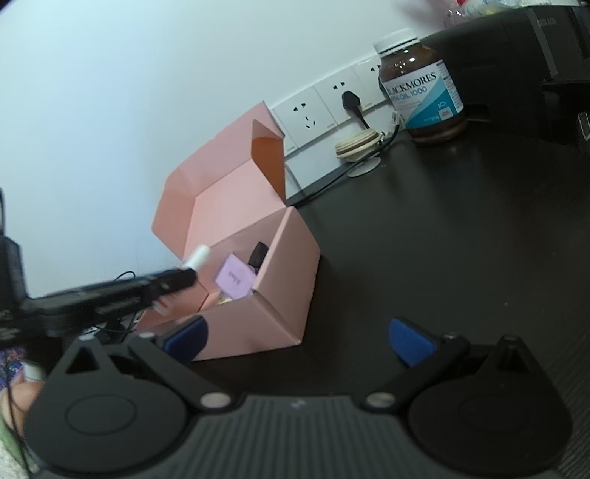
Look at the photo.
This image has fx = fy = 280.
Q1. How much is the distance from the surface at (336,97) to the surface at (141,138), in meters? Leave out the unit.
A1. 0.381

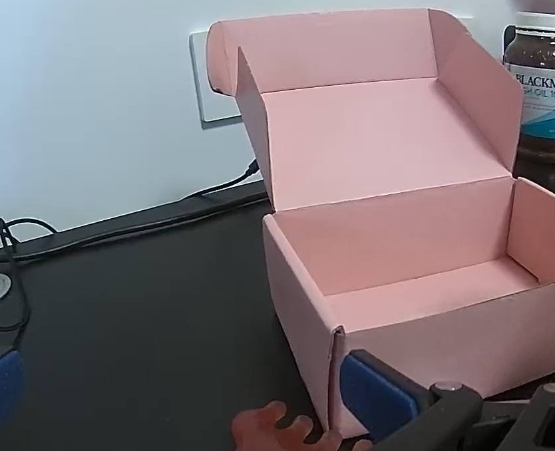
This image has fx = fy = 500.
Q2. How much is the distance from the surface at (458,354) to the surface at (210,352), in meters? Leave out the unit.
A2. 0.132

